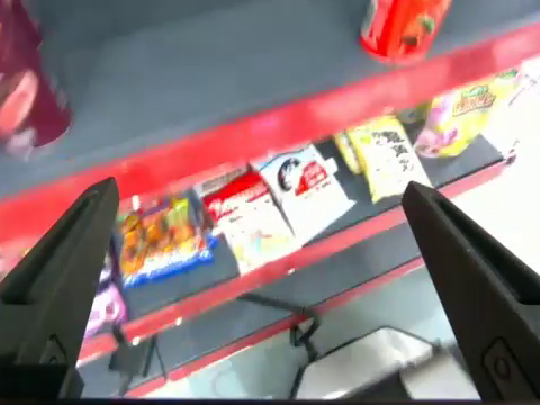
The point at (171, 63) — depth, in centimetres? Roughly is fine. The z-distance from the camera to the point at (171, 63) is 33 cm.
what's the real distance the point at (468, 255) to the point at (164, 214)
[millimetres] The 3D distance between the point at (468, 255) and the point at (164, 214) comes to 622 mm.
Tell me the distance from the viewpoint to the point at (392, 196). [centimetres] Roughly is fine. The point at (392, 196) appears at a camera distance of 78 cm.
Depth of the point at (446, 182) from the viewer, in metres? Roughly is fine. Measured from the camera, the point at (446, 182) is 0.82 m away.
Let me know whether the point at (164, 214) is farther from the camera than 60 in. Nope.
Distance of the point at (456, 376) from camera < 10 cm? Nope.
